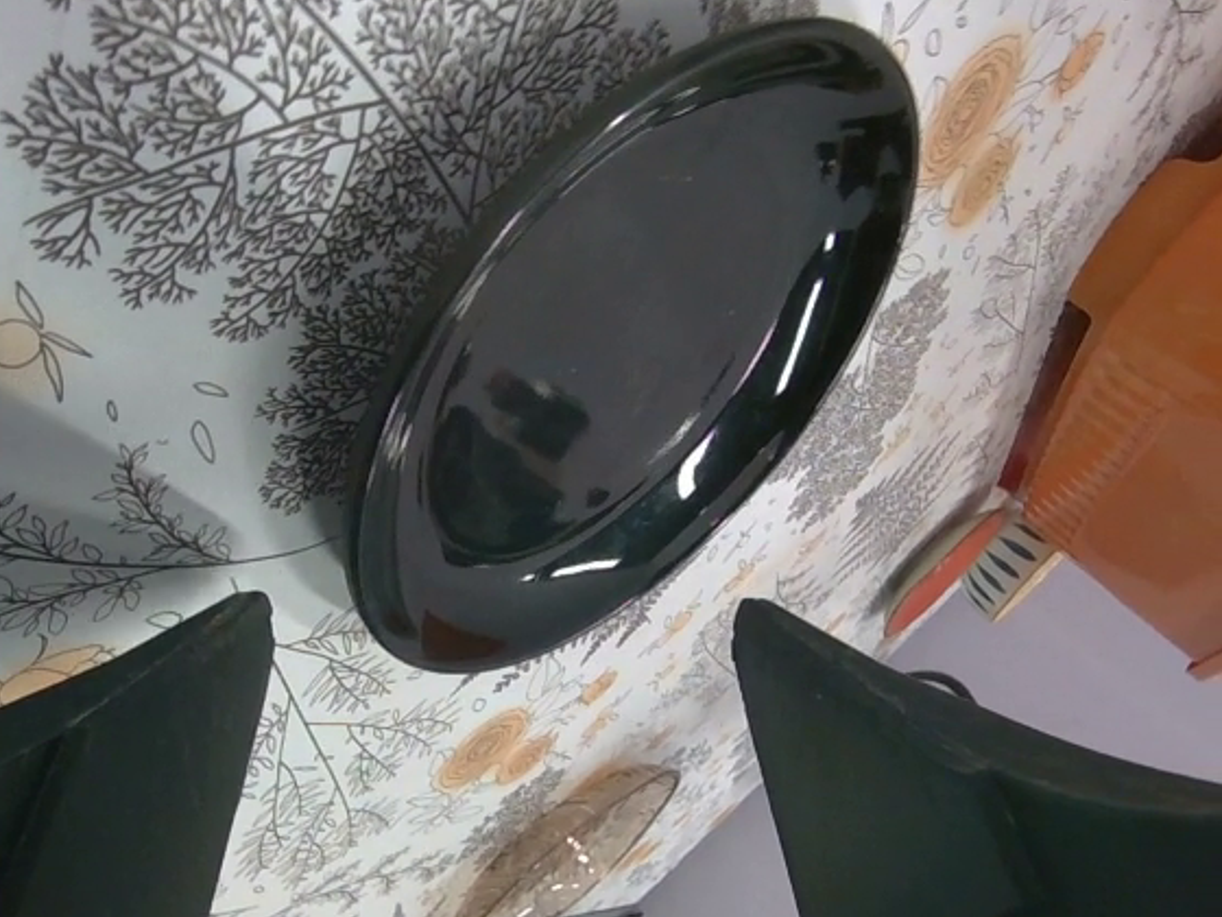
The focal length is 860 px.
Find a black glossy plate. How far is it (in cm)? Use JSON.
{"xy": [636, 335], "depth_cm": 17.9}
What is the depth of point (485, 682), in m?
0.260
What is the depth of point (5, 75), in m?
0.086
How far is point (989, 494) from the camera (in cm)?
61.3
